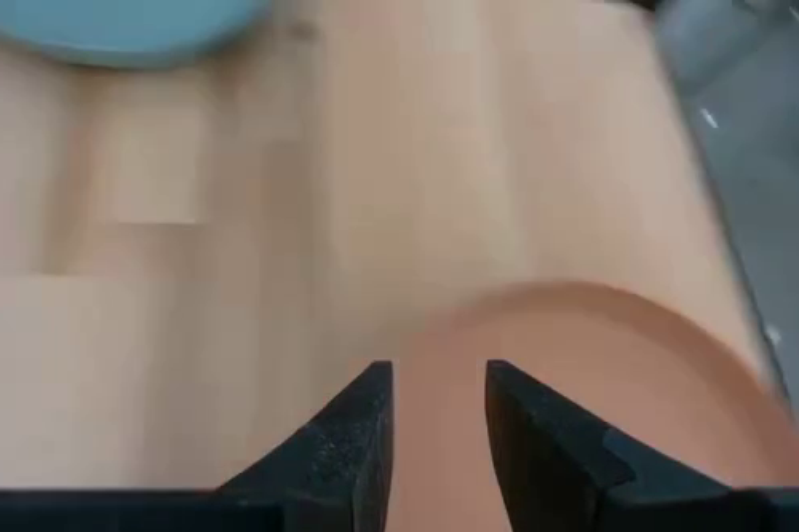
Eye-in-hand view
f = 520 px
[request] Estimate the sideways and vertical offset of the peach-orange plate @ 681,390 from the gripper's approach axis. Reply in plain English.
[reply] The in-plane displacement from the gripper axis to the peach-orange plate @ 681,390 amounts to 97 mm right and 49 mm down.
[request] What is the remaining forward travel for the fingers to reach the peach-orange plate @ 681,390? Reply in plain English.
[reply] Projected onto the approach axis, the distance from the fingertips to the peach-orange plate @ 681,390 comes to 74 mm.
